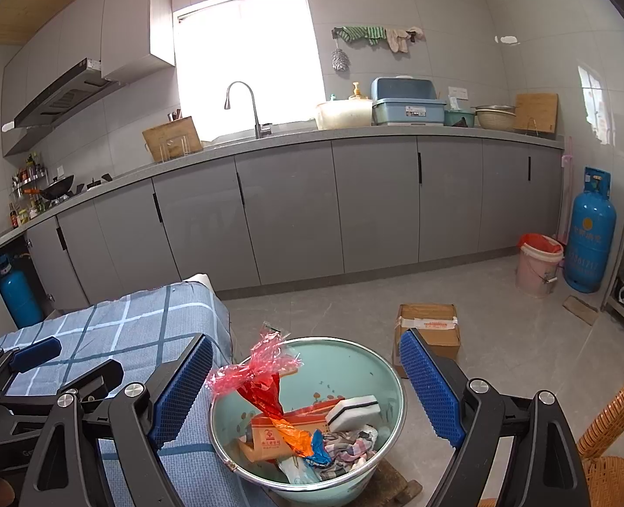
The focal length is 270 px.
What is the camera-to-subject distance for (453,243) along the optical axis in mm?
1316

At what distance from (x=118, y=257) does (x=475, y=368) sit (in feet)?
5.77

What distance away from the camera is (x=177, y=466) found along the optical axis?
6.96 inches

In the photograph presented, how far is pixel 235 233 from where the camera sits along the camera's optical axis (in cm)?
121.7

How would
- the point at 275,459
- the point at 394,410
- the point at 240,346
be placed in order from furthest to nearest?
the point at 240,346, the point at 275,459, the point at 394,410

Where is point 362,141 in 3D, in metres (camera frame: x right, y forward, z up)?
(0.220, 1.086, 0.485)

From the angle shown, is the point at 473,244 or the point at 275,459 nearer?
the point at 275,459

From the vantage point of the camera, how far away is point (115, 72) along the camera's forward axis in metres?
0.99

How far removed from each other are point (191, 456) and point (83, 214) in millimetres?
1525

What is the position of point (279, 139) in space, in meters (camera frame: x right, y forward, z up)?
(-0.135, 1.054, 0.479)

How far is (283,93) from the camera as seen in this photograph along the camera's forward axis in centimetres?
146.1

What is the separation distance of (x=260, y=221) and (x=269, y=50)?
1151mm

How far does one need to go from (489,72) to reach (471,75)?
0.21 meters

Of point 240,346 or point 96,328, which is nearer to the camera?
point 96,328

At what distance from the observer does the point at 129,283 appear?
4.182 feet

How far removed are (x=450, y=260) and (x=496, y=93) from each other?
145.8 centimetres

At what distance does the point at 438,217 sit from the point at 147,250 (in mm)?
1503

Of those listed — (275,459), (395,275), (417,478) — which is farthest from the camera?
(395,275)

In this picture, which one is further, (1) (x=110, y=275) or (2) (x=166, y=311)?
(1) (x=110, y=275)

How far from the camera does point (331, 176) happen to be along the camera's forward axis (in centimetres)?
114.2

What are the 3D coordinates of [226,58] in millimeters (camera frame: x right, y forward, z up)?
(-530, 1328, 1257)

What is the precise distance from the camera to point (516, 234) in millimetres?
1317

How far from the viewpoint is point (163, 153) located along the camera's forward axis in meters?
1.41
